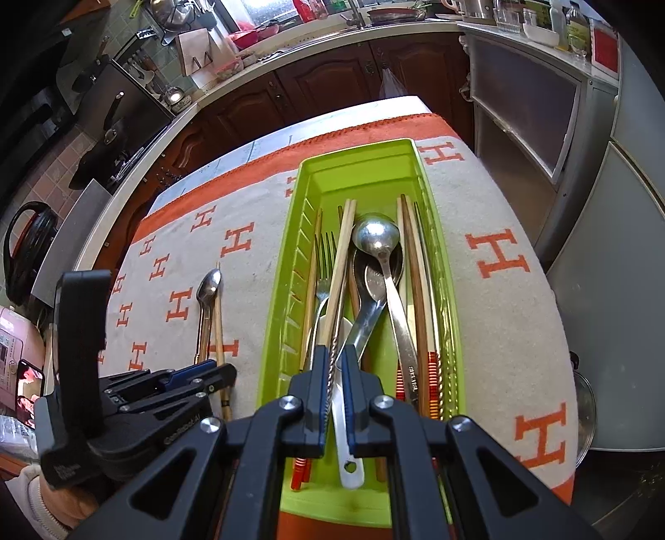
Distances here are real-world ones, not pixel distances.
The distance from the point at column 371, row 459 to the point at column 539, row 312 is 16.0 cm.
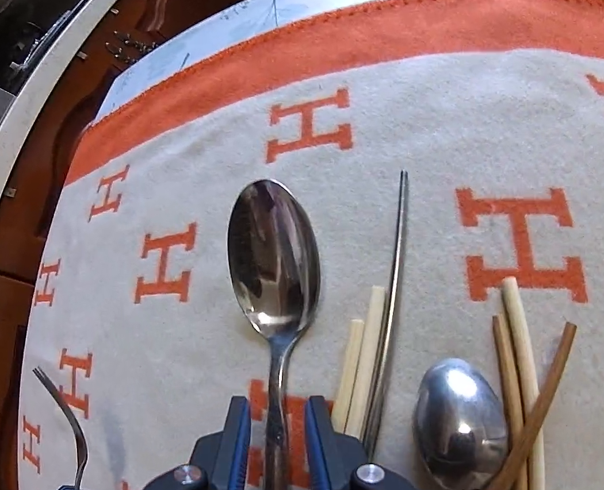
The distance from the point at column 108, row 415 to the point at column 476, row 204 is 21.7 cm.
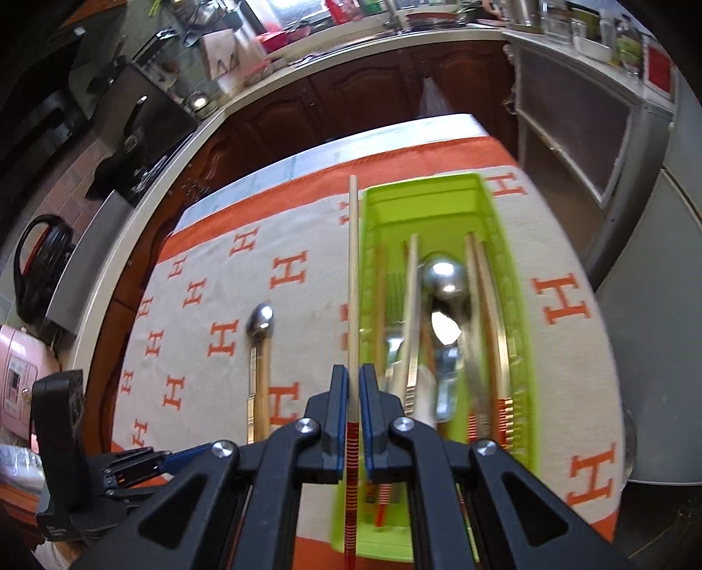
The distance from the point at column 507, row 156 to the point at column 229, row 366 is 42.7 cm.
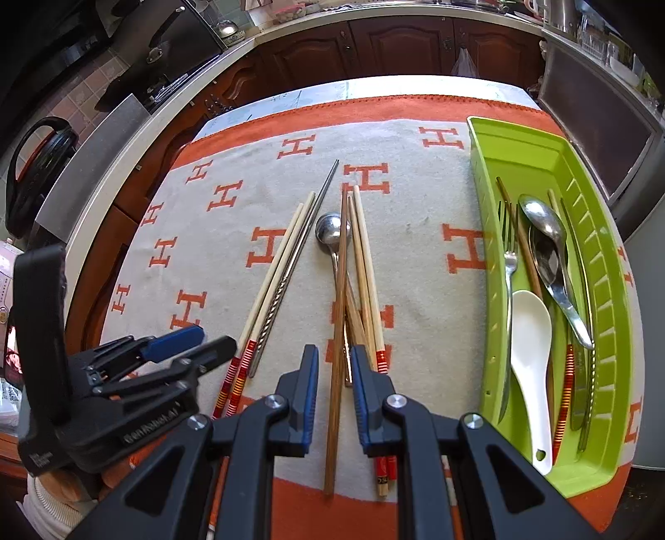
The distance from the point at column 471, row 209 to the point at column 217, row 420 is 22.6 cm.
